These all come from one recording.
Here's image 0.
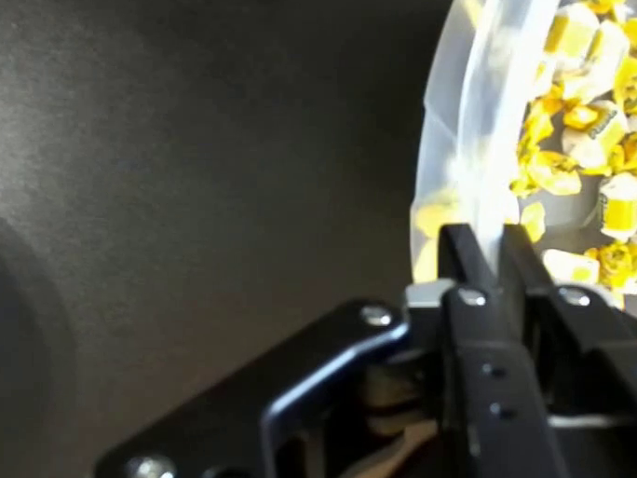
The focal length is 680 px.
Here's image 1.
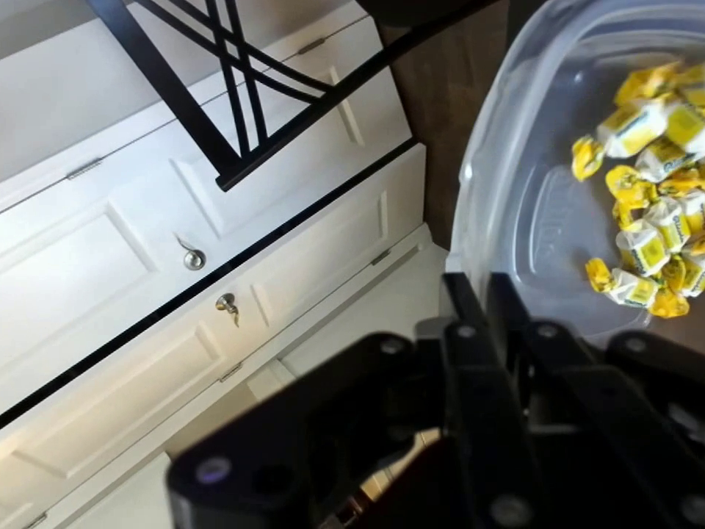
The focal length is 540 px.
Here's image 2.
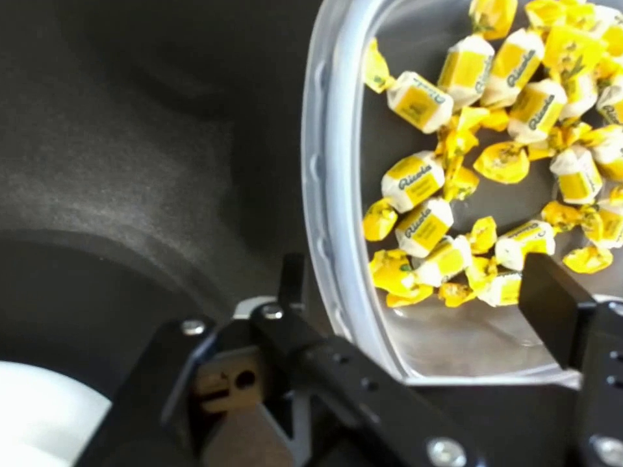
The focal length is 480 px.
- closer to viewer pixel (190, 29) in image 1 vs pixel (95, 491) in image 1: pixel (190, 29) in image 1
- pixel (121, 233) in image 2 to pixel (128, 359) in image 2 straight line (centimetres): 6
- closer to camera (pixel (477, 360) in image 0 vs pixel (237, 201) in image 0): pixel (477, 360) in image 0
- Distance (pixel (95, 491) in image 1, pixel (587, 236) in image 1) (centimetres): 238
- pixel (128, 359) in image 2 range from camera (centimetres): 21
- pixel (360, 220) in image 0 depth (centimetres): 28
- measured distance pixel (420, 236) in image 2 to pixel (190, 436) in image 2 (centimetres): 14
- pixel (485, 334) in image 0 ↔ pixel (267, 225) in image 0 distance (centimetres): 17
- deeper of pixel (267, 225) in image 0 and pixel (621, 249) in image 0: pixel (267, 225) in image 0
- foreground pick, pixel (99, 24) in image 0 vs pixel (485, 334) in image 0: pixel (485, 334) in image 0
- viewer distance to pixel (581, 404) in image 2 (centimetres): 8
